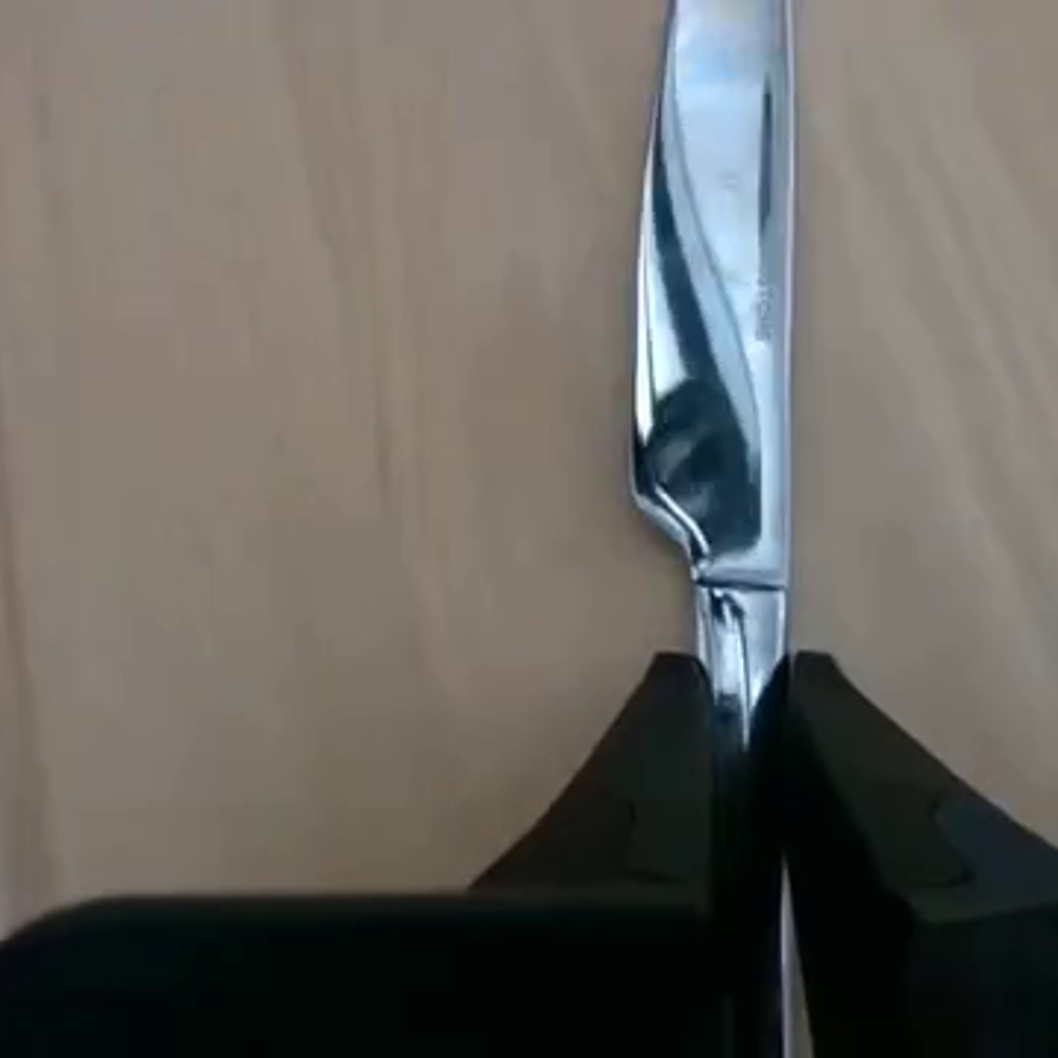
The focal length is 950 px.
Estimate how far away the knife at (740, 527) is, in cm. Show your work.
Actual size ≈ 1.5 cm
Endpoints: (659, 527), (789, 527)
Size in the image = 789 − 659 = 130 px
Depth = focal length × actual size / size in the image = 950 × 1.5 / 130 = 11.0 cm
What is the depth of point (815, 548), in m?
0.110
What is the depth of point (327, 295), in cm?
11.7
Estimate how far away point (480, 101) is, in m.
0.123
